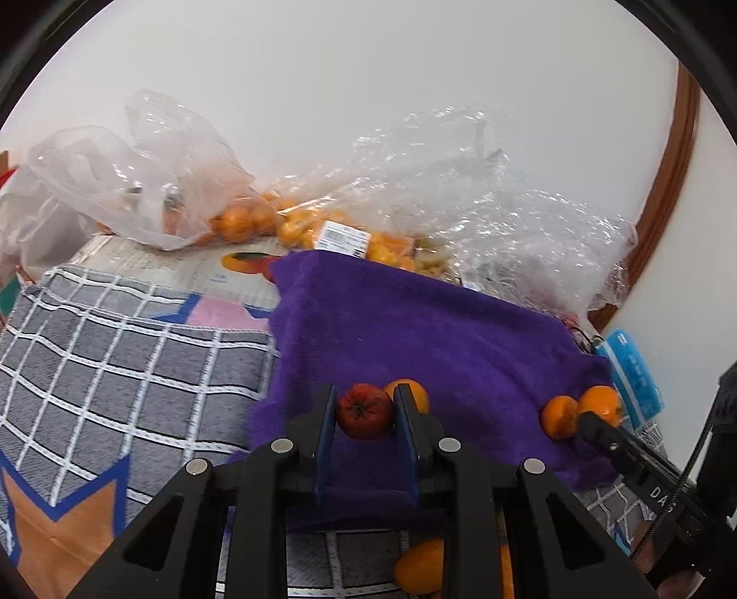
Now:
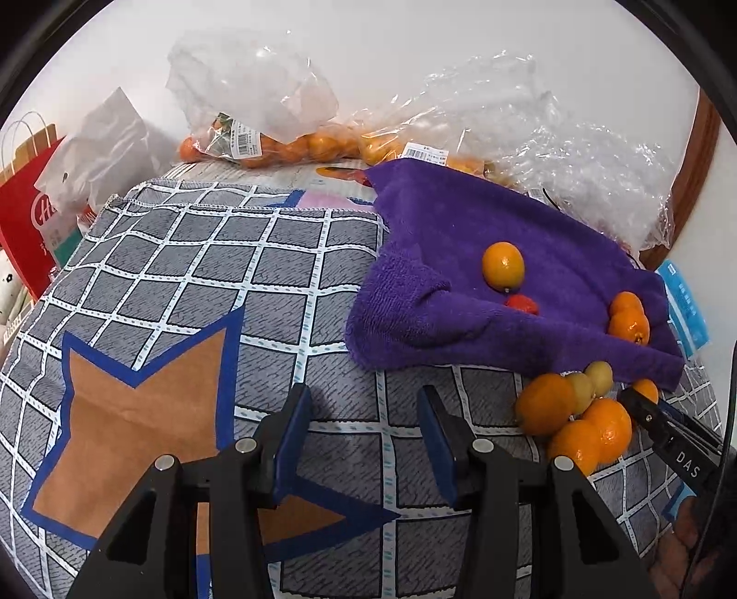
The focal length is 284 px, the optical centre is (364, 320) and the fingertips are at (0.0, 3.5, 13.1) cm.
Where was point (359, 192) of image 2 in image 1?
[261, 292]
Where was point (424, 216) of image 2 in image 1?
[327, 330]
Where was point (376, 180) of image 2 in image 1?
[279, 280]
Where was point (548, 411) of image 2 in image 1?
[427, 581]
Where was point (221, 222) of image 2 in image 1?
[116, 337]
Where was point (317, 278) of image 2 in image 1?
[195, 426]
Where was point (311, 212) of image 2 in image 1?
[200, 332]
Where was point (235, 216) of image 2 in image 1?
[128, 330]
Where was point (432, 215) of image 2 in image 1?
[337, 327]
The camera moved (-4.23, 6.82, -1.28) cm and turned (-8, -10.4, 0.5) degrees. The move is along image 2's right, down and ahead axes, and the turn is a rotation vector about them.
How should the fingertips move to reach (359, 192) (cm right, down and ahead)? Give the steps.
In image 1: (261, 292)
Lens distortion: too large to triangulate
Depth by eye: about 25.5 cm
Right of the camera: about -0.5 cm
Down from the camera: about -12.4 cm
From the fingertips = (right, down, depth) - fingertips = (-0.5, -12.4, 25.5) - (0.0, 3.5, 13.1) = (-0.5, -15.9, 12.4) cm
Between the fingers? no
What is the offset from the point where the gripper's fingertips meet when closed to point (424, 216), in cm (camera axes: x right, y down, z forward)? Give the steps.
In image 1: (327, 330)
Lens distortion: too large to triangulate
Depth by eye: about 20.5 cm
Right of the camera: about 4.6 cm
Down from the camera: about -8.0 cm
From the fingertips = (right, down, depth) - fingertips = (4.6, -8.0, 20.5) - (0.0, 3.5, 13.1) = (4.6, -11.5, 7.4) cm
Between the fingers? no
